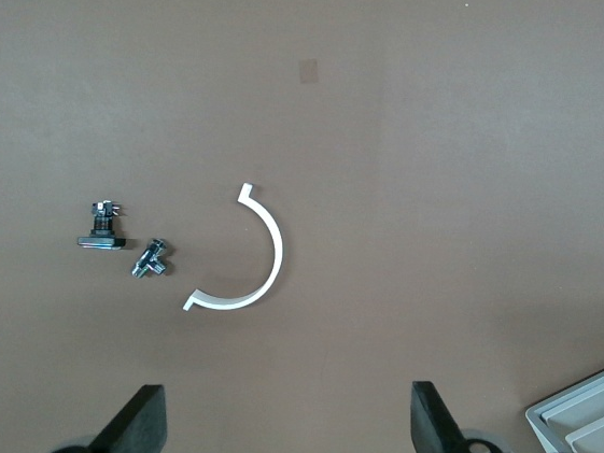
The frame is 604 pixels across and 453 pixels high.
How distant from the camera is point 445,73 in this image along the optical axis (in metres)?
0.53

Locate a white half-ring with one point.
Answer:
(278,251)

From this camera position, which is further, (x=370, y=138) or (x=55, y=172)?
(x=55, y=172)

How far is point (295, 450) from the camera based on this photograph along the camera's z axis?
621 millimetres

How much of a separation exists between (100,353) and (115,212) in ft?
0.70

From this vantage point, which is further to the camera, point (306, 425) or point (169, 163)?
point (306, 425)

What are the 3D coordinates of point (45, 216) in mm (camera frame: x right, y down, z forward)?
(-360, -13, 595)

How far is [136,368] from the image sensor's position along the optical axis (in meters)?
0.62

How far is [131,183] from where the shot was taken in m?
0.58

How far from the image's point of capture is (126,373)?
62.1cm

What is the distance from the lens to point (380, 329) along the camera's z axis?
586 mm

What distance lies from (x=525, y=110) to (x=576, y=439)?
42.3 centimetres

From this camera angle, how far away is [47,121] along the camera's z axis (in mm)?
576

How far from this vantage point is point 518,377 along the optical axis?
58.1 cm

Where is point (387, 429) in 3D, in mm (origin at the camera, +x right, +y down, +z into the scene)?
(127, 302, 606)

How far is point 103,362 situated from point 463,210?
0.56 meters

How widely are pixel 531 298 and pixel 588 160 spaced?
19.8cm
